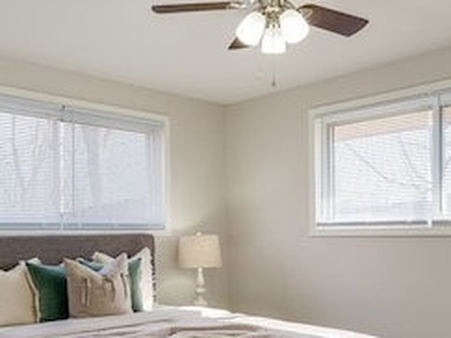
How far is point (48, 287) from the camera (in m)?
3.42
